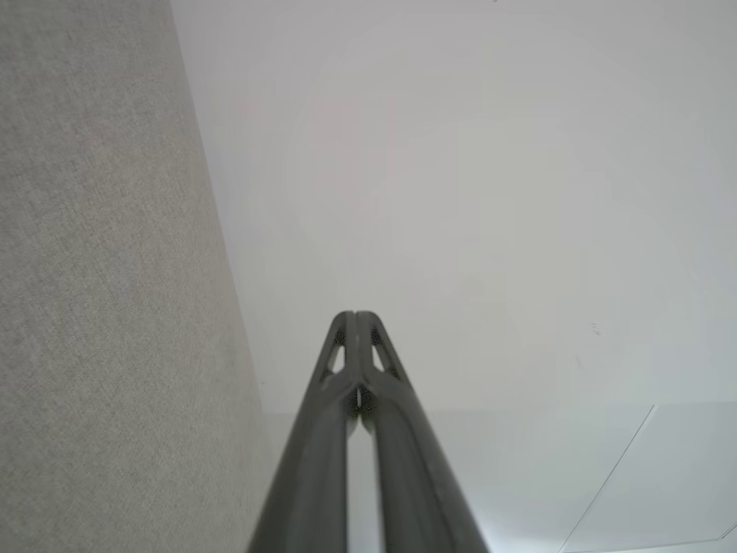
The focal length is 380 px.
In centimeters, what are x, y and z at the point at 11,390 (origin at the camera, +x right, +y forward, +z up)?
(-15.2, 15.2, -4.9)

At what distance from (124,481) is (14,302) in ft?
0.443

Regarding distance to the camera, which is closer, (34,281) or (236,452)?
(34,281)

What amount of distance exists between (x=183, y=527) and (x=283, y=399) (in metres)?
0.517

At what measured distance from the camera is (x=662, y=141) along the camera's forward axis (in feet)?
1.606

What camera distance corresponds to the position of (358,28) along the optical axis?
1.428ft

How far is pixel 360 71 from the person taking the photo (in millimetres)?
459

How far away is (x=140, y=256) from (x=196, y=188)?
11.7 centimetres

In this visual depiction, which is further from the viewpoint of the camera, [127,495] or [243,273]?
[243,273]

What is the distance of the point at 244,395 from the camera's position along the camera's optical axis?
0.479 meters

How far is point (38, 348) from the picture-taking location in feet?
0.540

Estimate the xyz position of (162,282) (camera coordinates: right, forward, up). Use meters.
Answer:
(-0.151, 0.271, -0.004)

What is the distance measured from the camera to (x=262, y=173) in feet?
1.738

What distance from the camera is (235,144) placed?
51.5 centimetres

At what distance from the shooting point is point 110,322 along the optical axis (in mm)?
214

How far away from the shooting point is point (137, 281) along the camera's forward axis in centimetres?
24.2

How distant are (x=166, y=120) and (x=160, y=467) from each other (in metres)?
0.262

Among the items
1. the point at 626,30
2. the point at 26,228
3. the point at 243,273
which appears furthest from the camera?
the point at 243,273

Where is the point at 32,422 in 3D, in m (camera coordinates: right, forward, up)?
(-0.151, 0.162, -0.066)

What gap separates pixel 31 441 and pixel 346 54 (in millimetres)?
468

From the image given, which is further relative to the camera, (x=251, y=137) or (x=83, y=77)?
(x=251, y=137)

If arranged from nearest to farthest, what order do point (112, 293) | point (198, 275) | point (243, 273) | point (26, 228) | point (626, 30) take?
1. point (26, 228)
2. point (112, 293)
3. point (198, 275)
4. point (626, 30)
5. point (243, 273)
